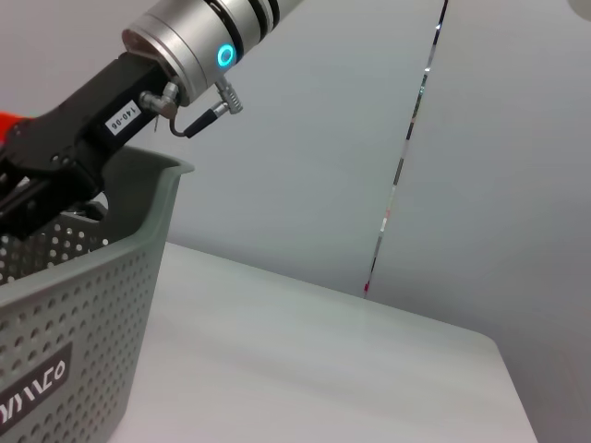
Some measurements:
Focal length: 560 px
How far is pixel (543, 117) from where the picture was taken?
around 80.9 centimetres

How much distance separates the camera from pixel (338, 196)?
around 89.4 centimetres

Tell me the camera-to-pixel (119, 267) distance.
around 30.5 centimetres

